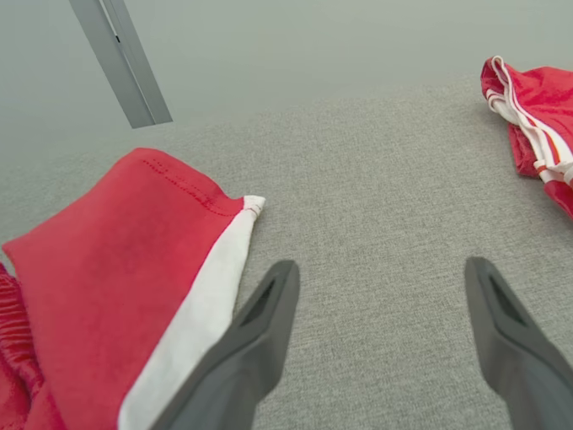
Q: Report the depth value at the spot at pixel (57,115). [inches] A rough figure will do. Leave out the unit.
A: 31
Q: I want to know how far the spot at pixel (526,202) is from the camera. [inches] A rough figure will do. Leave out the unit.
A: 9
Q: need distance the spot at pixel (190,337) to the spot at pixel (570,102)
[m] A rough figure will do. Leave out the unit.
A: 0.29
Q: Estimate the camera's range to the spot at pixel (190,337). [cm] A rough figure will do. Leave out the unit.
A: 19
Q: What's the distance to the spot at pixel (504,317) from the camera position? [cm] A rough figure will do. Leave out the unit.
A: 8
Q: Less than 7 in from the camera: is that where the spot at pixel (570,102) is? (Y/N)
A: N
